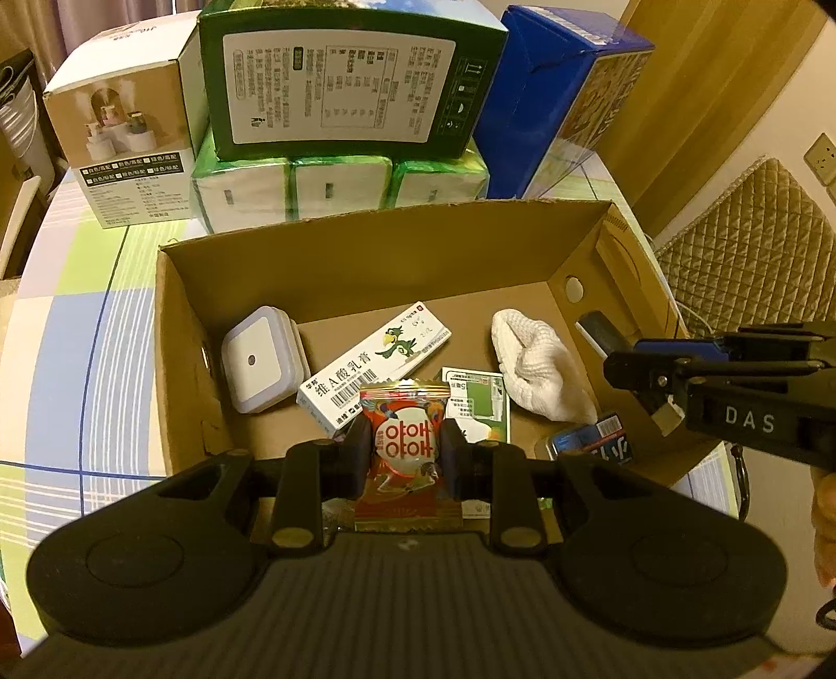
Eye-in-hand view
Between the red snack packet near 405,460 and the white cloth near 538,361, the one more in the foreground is the red snack packet.
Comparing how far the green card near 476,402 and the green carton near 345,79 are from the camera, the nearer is the green carton.
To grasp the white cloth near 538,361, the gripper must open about 5.6 cm.
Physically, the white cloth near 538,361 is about 10.0 cm in length.
